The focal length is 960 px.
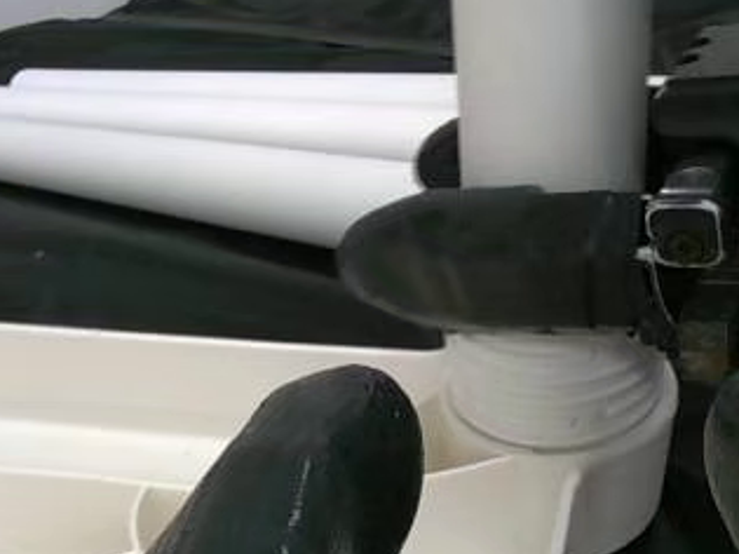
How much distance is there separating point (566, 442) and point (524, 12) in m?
0.082

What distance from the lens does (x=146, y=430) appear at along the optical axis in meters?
0.250

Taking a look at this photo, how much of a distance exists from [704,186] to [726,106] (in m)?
0.016

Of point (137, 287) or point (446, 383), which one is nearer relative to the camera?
point (446, 383)

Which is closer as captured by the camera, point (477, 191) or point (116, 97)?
point (477, 191)

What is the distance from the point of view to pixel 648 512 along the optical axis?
7.91 inches

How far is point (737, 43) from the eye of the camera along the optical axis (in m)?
0.161

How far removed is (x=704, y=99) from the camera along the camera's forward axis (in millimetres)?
149

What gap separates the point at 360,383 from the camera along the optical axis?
0.322 ft

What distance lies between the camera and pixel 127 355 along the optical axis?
0.794 ft

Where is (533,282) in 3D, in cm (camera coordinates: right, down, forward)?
(2.6, 0.1, 15.2)

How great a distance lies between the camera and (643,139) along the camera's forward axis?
0.158 meters

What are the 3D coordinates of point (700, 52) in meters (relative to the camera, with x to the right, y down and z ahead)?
(0.057, -0.039, 0.163)

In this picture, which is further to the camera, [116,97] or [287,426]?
[116,97]

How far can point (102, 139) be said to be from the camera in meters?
0.374

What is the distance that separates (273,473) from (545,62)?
96 mm

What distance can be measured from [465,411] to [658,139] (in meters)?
0.068
